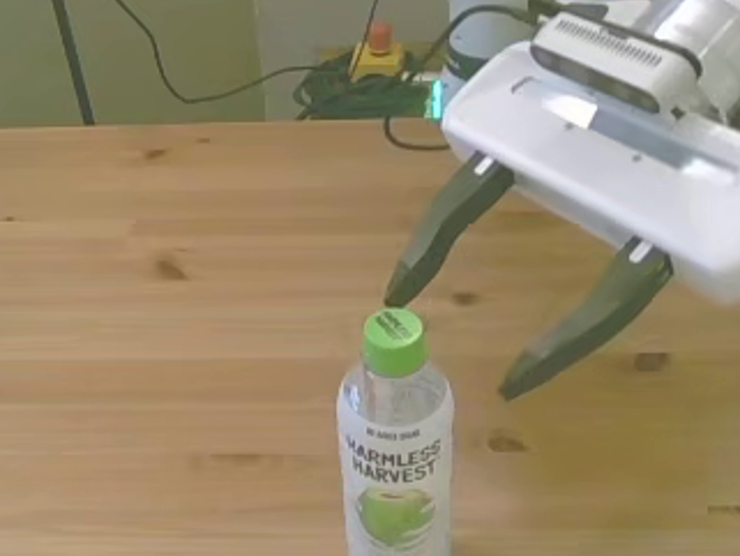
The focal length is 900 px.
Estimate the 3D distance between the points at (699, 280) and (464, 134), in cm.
15.5
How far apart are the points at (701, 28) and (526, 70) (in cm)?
10.2
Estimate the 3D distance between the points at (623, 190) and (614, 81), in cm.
6.5
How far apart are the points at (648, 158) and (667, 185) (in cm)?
2.1
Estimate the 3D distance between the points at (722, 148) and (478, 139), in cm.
13.1
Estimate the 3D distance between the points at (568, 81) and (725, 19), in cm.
8.7
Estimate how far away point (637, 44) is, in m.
0.47
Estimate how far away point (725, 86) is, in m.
0.46
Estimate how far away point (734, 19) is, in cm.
46.0
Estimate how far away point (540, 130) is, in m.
0.50
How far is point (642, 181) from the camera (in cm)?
44.9
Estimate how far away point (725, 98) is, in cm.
45.6
